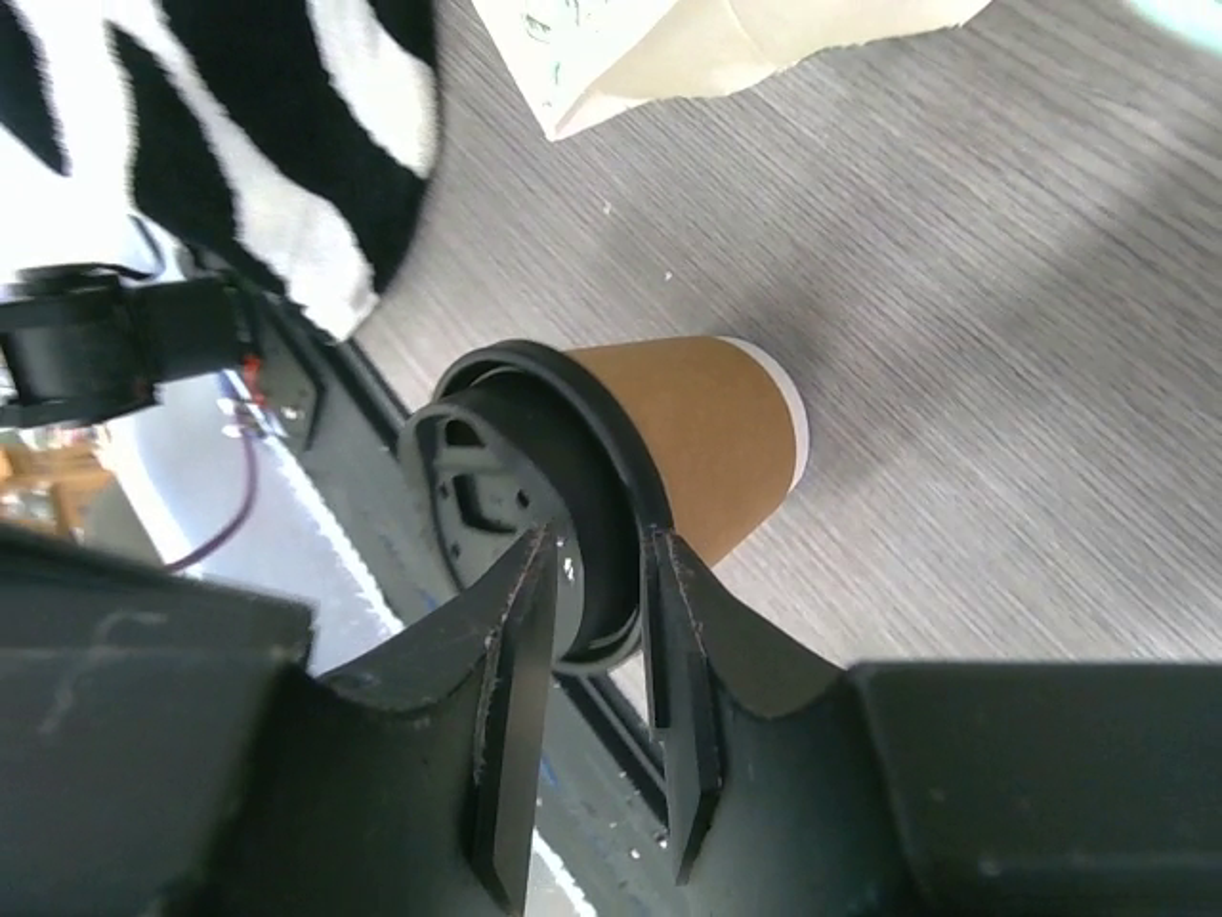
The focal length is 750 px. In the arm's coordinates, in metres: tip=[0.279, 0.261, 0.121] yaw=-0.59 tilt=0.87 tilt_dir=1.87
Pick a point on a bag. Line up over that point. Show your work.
Bag: pixel (587, 62)
Where the gripper would land: (684, 506)
Gap right in the image ≈ -0.007 m
Gap up in the image ≈ 0.087 m
Image right, in the arm's axes = (cos(yaw), sin(yaw)) = (cos(-0.59), sin(-0.59)) = (0.831, -0.556)
Image up, in the arm's axes = (-sin(yaw), cos(yaw)) = (0.556, 0.831)
Move = gap right · image right + gap up · image up = -0.007 · (0.831, -0.556) + 0.087 · (0.556, 0.831) = (0.043, 0.076) m
Target = tip + move = (0.279, 0.261) + (0.043, 0.076) = (0.322, 0.337) m
Distance to move = √(0.043² + 0.076²) = 0.087 m
Already lined up (within 0.02 m)? 0.087 ≥ 0.02, so no
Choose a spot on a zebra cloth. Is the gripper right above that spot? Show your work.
Zebra cloth: pixel (270, 128)
Where the gripper would land: (684, 506)
Gap right in the image ≈ -0.228 m
Gap up in the image ≈ 0.085 m
Image right, in the arm's axes = (cos(yaw), sin(yaw)) = (cos(-0.59), sin(-0.59)) = (0.831, -0.556)
Image up, in the arm's axes = (-sin(yaw), cos(yaw)) = (0.556, 0.831)
Move = gap right · image right + gap up · image up = -0.228 · (0.831, -0.556) + 0.085 · (0.556, 0.831) = (-0.142, 0.197) m
Target = tip + move = (0.279, 0.261) + (-0.142, 0.197) = (0.137, 0.458) m
Distance to move = √((-0.142)² + 0.197²) = 0.243 m
Lined up (within 0.02 m)? 0.243 ≥ 0.02, so no
